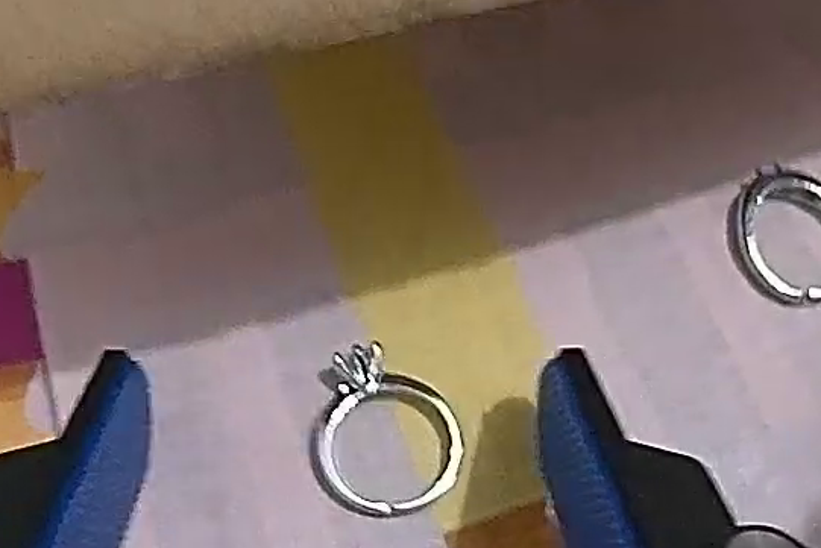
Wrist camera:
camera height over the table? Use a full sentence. The camera is 129 mm above the table.
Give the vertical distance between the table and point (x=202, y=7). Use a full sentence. Relative to the table, the height of point (x=202, y=7) is 67 mm.
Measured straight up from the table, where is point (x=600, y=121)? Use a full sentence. Point (x=600, y=121) is 0 mm above the table.
